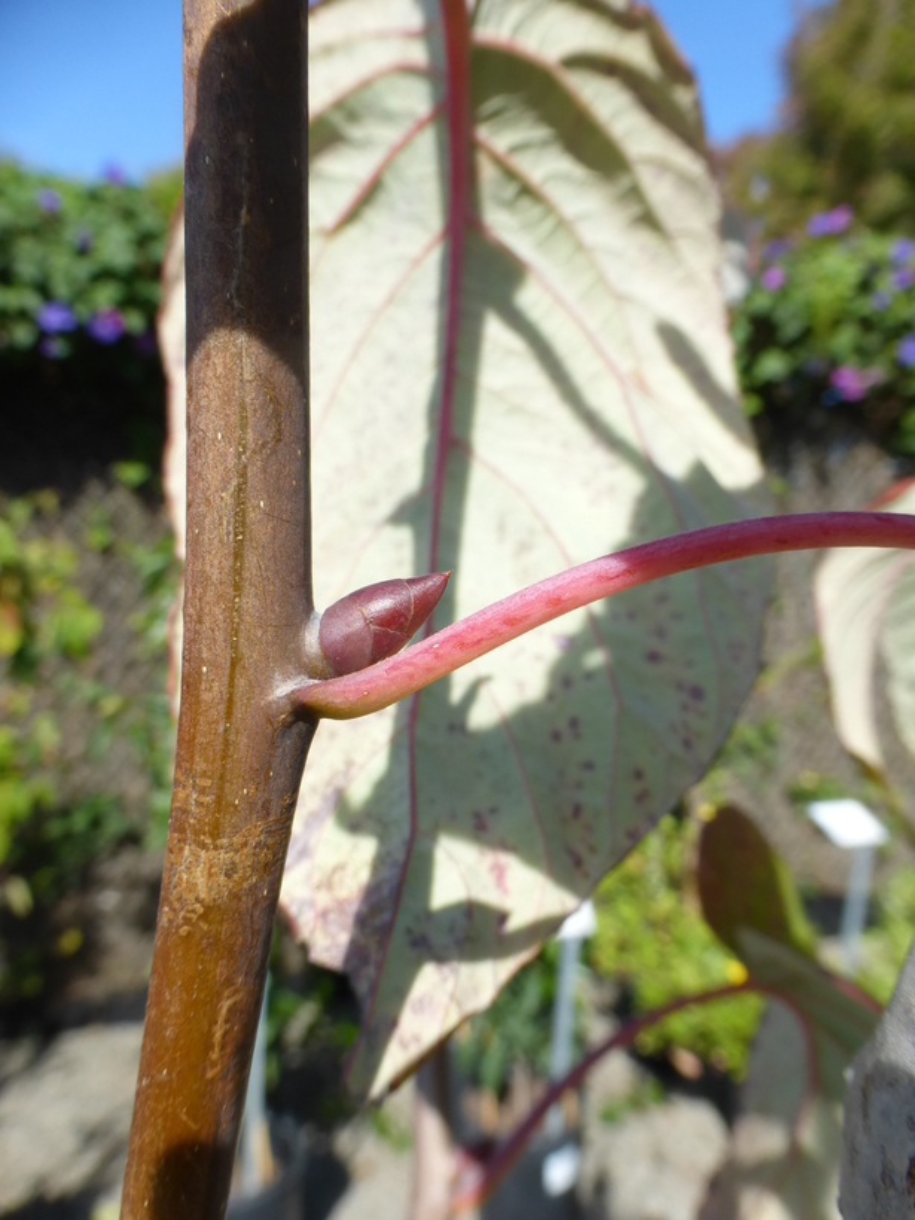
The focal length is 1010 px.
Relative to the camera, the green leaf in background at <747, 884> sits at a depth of 247 mm.
